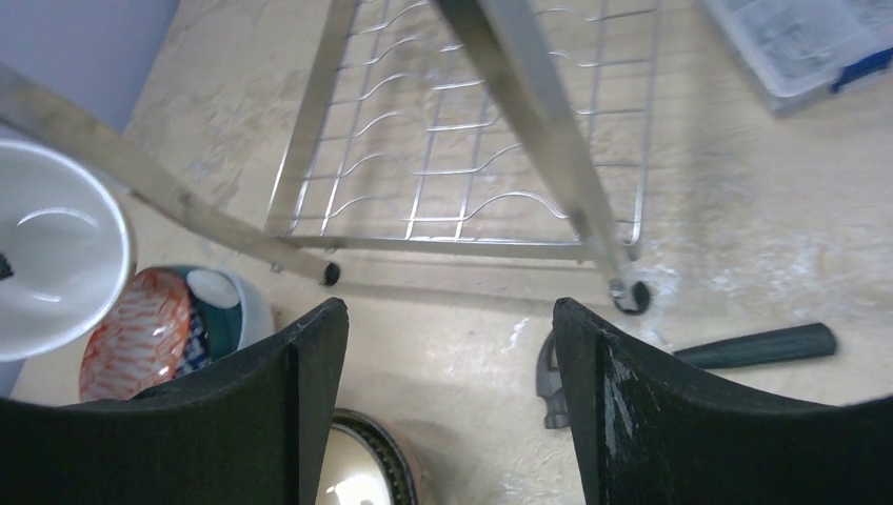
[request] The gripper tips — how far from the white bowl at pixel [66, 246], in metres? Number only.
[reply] 0.251
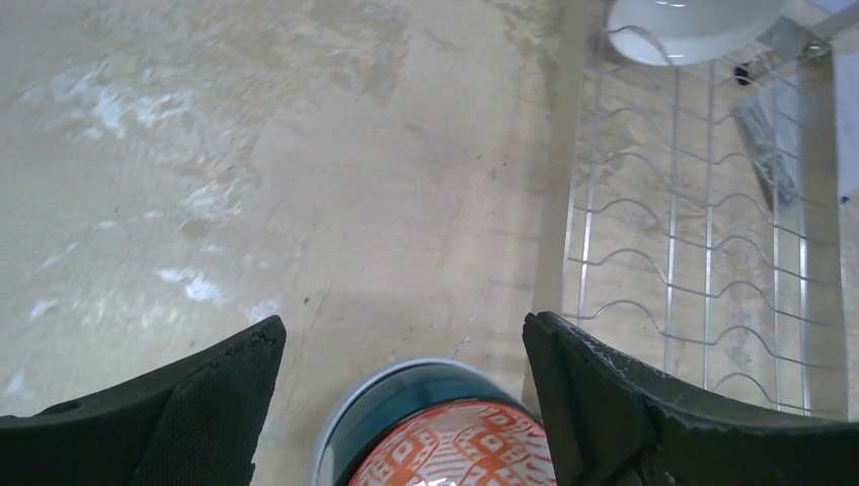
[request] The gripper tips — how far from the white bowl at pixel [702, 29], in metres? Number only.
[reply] 0.361
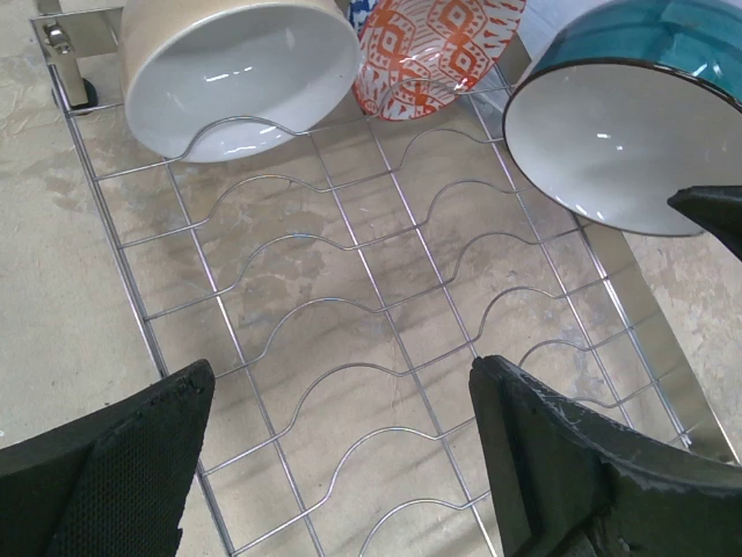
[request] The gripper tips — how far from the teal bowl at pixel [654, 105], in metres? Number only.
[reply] 0.158
